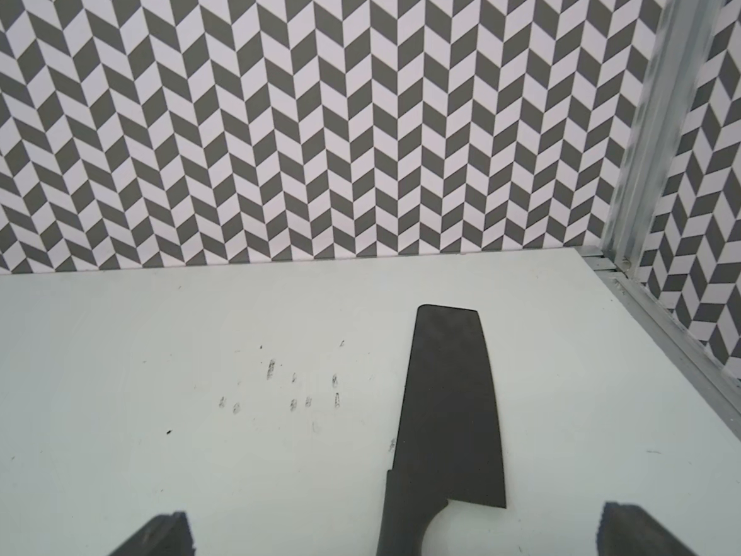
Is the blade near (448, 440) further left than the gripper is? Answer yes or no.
No.
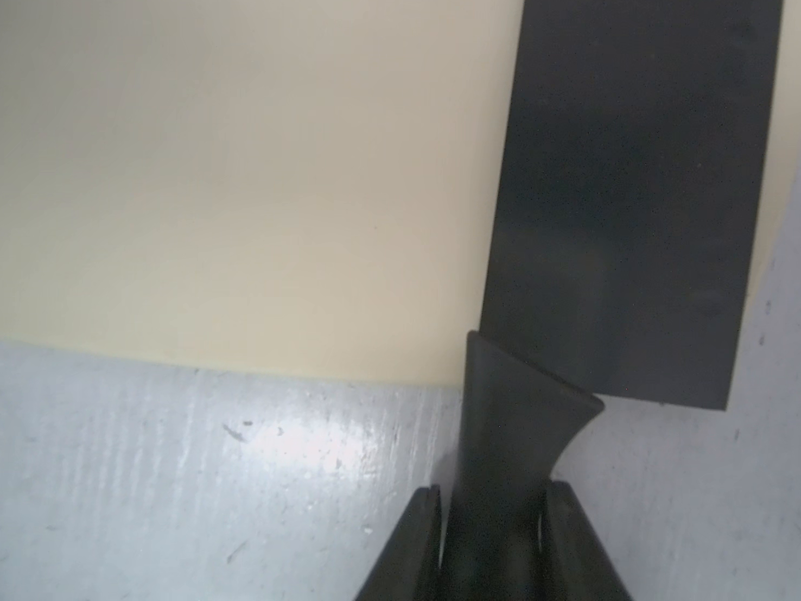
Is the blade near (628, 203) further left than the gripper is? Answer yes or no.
No.
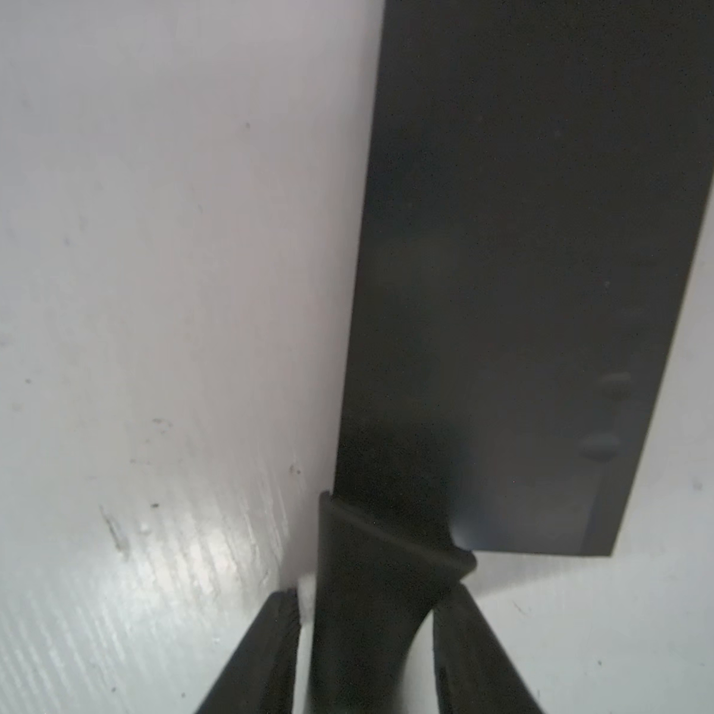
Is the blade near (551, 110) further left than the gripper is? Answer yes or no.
No.
